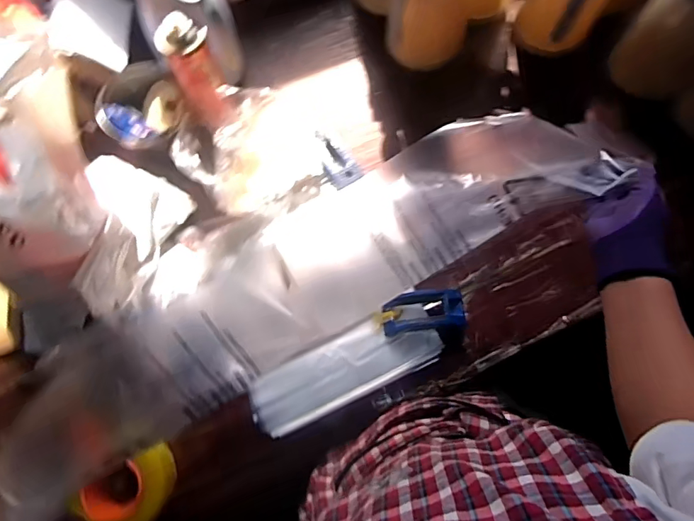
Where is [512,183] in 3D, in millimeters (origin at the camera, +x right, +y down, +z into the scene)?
(199, -93, 554)

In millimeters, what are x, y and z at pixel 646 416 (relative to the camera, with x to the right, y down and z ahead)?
(283, 147, 434)

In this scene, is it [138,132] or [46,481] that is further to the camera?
[138,132]

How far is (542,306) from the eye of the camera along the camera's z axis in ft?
2.462

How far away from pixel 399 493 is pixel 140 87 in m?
0.722

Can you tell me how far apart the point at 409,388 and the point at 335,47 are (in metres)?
0.639

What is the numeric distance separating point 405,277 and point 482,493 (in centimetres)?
28.2

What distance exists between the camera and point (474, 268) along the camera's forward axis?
30.01 inches

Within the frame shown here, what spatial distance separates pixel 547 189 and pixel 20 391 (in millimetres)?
841

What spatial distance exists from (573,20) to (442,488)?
29.82 inches

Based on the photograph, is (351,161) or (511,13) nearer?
(351,161)

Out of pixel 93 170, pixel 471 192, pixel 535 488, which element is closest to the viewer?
pixel 535 488

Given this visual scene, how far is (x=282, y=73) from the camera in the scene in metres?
0.867

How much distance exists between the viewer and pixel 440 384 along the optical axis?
721mm

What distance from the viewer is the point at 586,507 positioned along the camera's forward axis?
0.922 ft

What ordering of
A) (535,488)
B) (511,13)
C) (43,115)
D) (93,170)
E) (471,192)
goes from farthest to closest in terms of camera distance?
(511,13), (93,170), (43,115), (471,192), (535,488)

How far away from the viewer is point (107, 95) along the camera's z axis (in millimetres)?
743

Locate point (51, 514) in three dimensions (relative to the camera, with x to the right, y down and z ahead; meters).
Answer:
(-0.342, 0.294, 0.550)

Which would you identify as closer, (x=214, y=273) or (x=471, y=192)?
(x=471, y=192)

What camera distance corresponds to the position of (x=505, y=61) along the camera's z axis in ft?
2.862

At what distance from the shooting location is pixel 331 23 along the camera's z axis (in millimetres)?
913

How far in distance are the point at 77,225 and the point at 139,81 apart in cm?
30.4

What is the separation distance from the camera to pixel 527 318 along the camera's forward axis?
2.458ft
